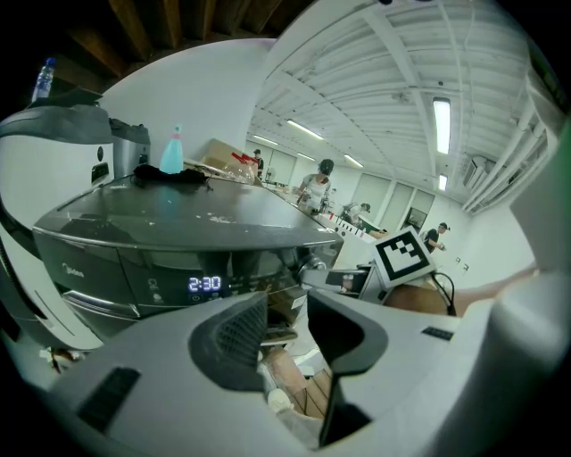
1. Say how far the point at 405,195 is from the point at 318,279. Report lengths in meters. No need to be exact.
6.2 metres
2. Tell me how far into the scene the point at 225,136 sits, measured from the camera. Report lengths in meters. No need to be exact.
1.2 metres
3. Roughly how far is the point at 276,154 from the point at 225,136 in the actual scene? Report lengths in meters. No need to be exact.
5.1 metres
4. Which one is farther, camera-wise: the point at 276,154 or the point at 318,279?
the point at 276,154
